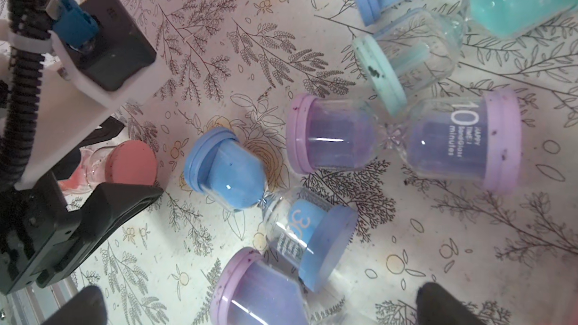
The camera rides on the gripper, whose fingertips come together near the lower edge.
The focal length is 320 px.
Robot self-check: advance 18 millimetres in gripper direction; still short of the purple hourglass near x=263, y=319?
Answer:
Yes.
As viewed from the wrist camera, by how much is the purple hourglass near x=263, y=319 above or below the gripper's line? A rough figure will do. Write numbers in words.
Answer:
Sixty-nine millimetres down.
